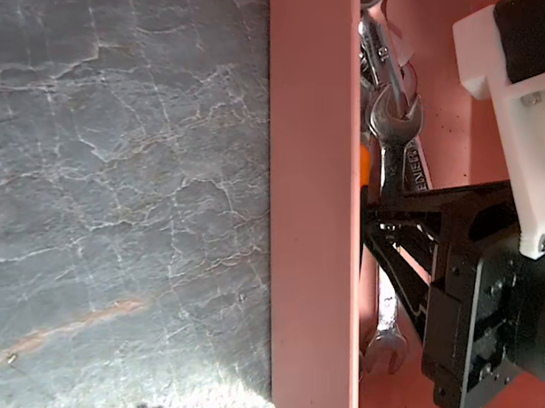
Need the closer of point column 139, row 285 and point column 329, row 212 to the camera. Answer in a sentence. It's point column 329, row 212.
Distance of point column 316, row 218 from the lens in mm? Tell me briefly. Somewhere near 197 millimetres.
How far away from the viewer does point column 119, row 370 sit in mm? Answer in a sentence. That's 236 millimetres.
